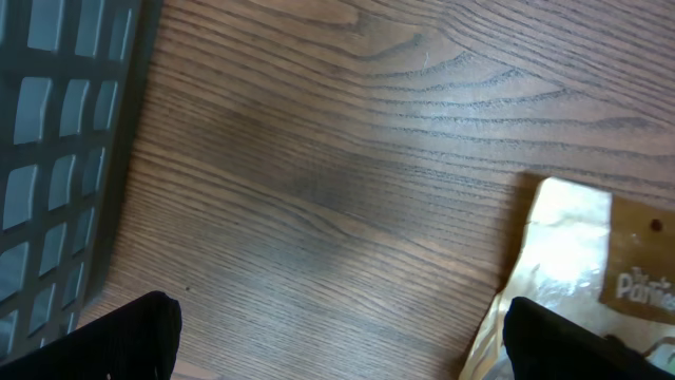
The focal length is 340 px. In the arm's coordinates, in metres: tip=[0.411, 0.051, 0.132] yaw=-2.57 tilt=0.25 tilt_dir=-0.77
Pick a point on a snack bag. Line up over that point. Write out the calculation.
Snack bag: pixel (594, 270)
Going straight down, the gripper lands at: (350, 196)
Error right in the picture ≈ 0.156 m
Error up in the picture ≈ -0.042 m
Picture right, in the arm's axes = (cos(yaw), sin(yaw)) = (cos(-2.57), sin(-2.57)) = (-0.841, -0.541)
Picture up, in the arm's axes = (-sin(yaw), cos(yaw)) = (0.541, -0.841)
Move = error right · picture right + error up · picture up = 0.156 · (-0.841, -0.541) + (-0.042) · (0.541, -0.841) = (-0.154, -0.049) m
Goal = tip + move = (0.411, 0.051) + (-0.154, -0.049) = (0.257, 0.002) m
Length of the move = √((-0.154)² + (-0.049)²) = 0.162 m
Lined up already (within 0.02 m)? 0.162 ≥ 0.02, so no
